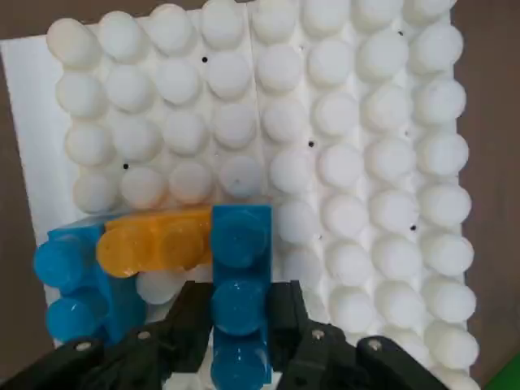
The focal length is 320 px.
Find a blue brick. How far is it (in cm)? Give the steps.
Location: (240, 296)
Edges: (211, 297), (266, 297)
Span in pixels = 266 - 211 = 55 px
Real span ≈ 2.3 cm
Depth = focal length * real span / span in pixels = 320 * 2.3 / 55 = 13.4 cm
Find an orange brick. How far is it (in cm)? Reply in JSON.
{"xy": [155, 240], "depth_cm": 16.7}
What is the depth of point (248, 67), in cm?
19.0
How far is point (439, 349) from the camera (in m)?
0.203
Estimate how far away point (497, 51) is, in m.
0.218
